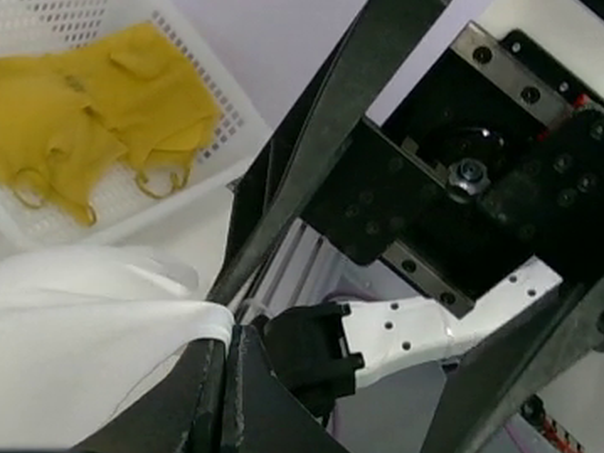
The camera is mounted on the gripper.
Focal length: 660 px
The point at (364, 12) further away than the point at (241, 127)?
No
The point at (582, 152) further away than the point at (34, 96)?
No
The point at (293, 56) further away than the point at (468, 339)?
Yes
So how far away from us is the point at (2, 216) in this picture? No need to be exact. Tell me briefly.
Somewhere near 46 centimetres.
